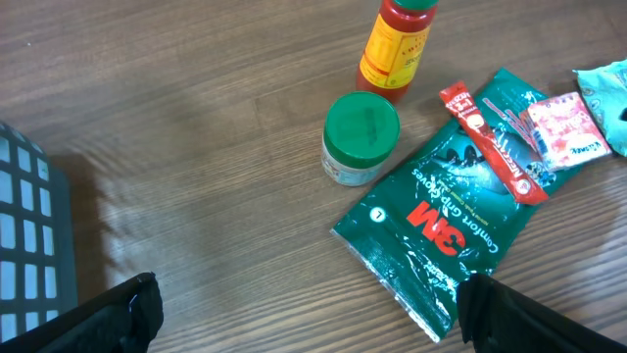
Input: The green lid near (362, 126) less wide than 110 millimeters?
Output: yes
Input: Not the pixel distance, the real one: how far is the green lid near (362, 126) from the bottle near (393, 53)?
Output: roughly 76 millimeters
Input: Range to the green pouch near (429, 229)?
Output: roughly 316 millimeters
